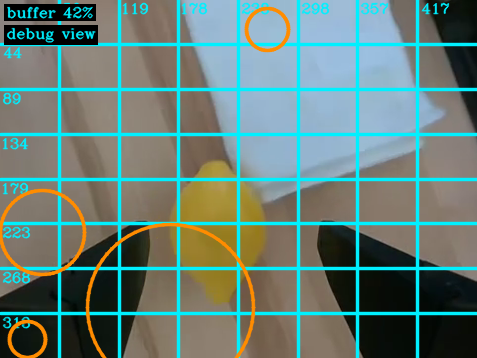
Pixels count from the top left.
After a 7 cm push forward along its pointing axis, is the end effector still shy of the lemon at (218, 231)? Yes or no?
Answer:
no
